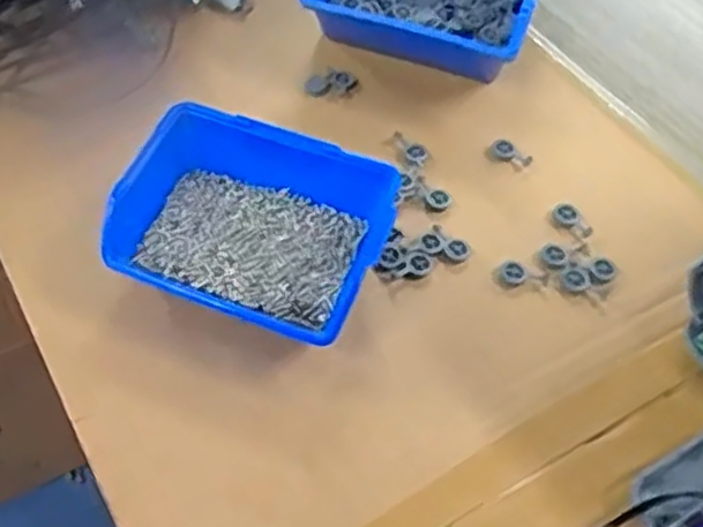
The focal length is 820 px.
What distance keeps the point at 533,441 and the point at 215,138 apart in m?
0.18

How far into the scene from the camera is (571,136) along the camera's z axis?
441mm

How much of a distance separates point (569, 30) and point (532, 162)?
0.422 ft

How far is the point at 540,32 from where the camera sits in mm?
502

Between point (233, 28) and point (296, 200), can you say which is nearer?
point (296, 200)

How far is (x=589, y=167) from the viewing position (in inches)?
16.91

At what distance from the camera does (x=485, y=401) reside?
0.35m

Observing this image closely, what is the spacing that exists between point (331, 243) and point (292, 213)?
0.94 inches

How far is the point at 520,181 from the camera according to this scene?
425mm

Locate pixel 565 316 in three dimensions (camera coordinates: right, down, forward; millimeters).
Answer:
(93, 23, 378)

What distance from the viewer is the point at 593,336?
1.230 feet

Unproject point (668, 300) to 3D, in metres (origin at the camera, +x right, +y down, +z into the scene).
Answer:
(0.140, 0.016, 0.387)

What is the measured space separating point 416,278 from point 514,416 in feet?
0.24

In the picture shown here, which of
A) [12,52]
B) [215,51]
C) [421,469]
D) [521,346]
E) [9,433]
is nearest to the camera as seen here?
[421,469]

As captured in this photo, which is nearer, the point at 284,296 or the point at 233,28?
the point at 284,296

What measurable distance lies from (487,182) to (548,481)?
0.509 ft

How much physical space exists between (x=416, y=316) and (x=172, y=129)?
137 mm

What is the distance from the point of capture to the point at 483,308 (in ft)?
1.24

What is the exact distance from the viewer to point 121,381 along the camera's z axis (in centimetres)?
33.0

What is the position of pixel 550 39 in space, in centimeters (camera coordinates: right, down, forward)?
(11.8, -13.5, 50.2)

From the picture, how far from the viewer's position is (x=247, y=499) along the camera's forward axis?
312 mm

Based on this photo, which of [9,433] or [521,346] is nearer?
[521,346]

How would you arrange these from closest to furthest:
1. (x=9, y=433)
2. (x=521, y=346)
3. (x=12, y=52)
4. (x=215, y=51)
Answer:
(x=521, y=346) → (x=12, y=52) → (x=215, y=51) → (x=9, y=433)
